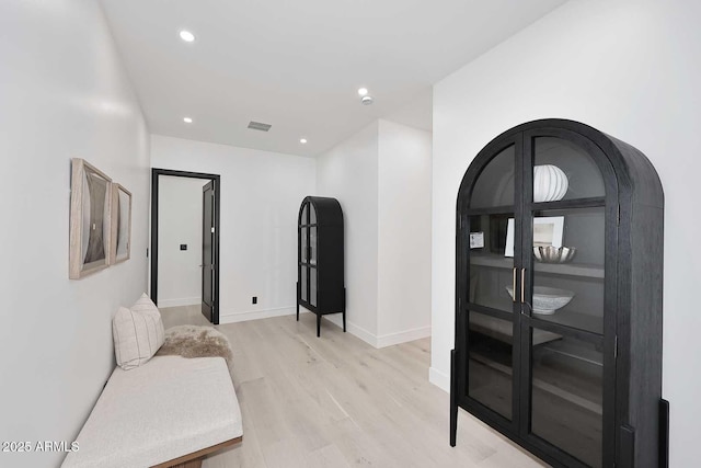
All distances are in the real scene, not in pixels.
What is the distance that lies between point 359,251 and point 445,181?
1.58 meters

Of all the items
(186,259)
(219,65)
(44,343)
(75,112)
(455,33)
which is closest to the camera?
(44,343)

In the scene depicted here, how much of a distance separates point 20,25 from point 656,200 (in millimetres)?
2370

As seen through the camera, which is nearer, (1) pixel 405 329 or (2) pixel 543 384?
(2) pixel 543 384

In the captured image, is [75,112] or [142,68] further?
[142,68]

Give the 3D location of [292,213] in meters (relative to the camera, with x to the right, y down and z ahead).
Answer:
(-0.92, -0.33, 4.91)

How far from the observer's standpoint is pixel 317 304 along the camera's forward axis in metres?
3.87

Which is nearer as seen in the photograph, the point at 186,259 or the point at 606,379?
the point at 606,379

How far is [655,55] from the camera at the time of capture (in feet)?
4.62

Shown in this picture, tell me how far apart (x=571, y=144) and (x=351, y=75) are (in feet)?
5.75

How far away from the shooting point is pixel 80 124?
1.41m

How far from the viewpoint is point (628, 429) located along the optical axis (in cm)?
115

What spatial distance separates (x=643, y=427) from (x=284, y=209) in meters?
4.39

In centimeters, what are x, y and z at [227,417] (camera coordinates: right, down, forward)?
(-59, 88, 147)

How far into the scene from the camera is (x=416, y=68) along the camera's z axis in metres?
2.39

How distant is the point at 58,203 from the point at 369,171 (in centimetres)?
284

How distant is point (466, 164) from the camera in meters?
2.34

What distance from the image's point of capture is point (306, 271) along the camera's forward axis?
14.0 ft

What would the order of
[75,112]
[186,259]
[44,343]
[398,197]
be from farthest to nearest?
1. [186,259]
2. [398,197]
3. [75,112]
4. [44,343]

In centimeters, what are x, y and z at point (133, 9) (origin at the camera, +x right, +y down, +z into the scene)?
(-125, -130, 178)

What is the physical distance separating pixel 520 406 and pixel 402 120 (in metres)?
2.89

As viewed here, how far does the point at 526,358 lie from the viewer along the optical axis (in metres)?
1.49

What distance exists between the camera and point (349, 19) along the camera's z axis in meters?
1.86
